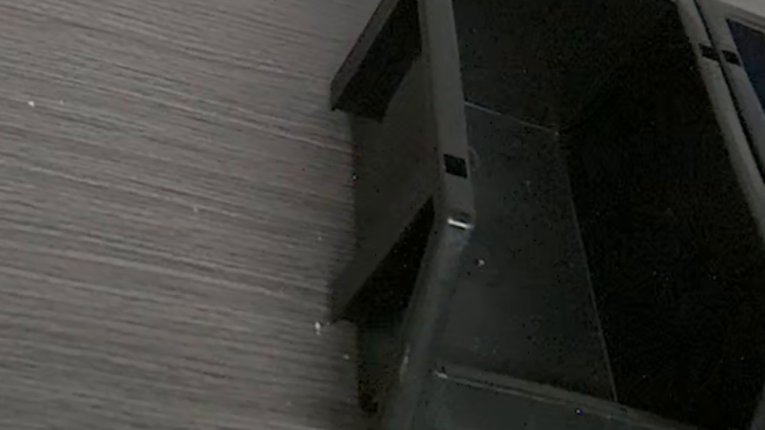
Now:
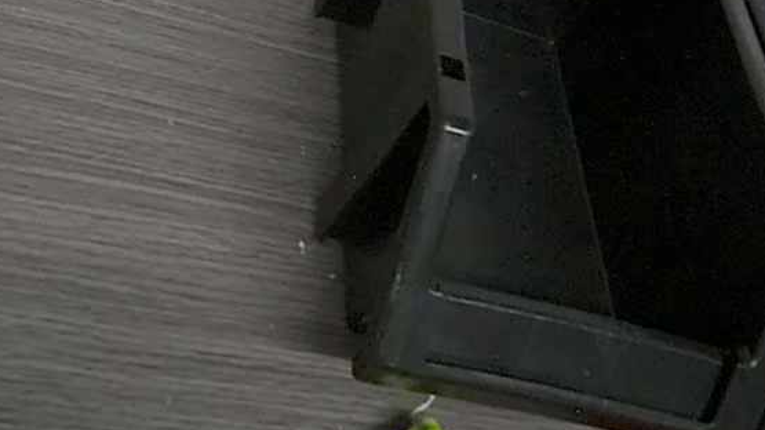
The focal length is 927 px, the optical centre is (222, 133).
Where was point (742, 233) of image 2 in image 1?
[733, 322]
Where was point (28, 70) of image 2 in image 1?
[64, 160]
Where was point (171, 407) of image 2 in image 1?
out of view
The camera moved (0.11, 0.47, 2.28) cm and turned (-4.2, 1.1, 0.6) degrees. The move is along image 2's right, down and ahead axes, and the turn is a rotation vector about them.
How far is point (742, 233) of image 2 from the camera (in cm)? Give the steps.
Match in image 1: (733, 322)
Lens distortion: small, but non-square pixels can throw off triangulation
Depth by eye ≈ 27.1 cm
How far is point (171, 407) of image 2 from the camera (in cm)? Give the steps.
Match in image 1: out of view, so can't triangulate
Depth by eye ≈ 24.4 cm
